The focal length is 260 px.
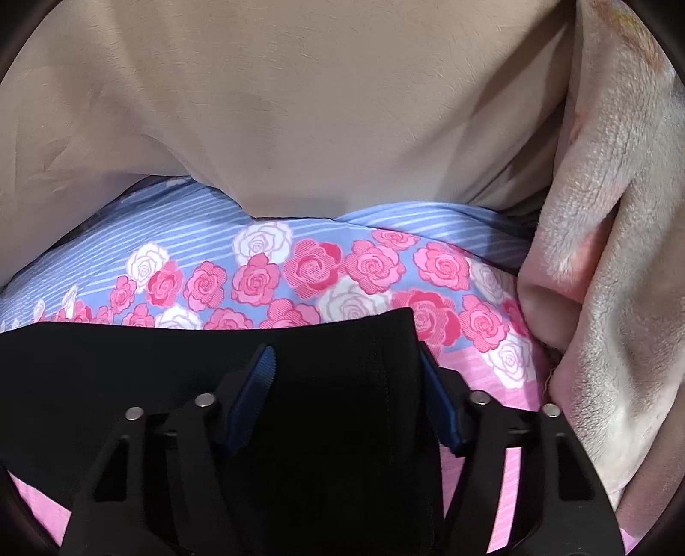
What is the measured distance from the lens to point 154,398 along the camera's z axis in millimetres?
86

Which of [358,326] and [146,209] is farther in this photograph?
[146,209]

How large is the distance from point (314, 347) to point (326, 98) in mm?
100

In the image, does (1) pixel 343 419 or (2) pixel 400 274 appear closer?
(1) pixel 343 419

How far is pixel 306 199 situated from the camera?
0.135 metres

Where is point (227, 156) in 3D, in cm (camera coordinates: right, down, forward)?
(-5.6, -6.0, 11.2)

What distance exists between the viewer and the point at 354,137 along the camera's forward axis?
0.106 metres

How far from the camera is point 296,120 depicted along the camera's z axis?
0.323ft

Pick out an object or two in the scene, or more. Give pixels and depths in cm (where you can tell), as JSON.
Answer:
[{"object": "beige blanket", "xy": [299, 107], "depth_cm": 9.3}, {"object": "black pants", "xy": [213, 377], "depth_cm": 9.3}, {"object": "fleece blanket", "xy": [607, 278]}]

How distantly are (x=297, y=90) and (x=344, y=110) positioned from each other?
0.022m

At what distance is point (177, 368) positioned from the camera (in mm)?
93

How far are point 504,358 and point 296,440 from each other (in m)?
0.094

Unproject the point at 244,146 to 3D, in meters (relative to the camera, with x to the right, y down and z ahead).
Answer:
(-0.046, -0.062, 0.108)

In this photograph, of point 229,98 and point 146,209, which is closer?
point 229,98

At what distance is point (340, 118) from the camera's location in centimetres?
9.9

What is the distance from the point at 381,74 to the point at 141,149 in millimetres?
143

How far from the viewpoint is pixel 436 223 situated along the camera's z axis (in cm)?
13.3

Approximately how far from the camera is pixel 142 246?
0.436 ft
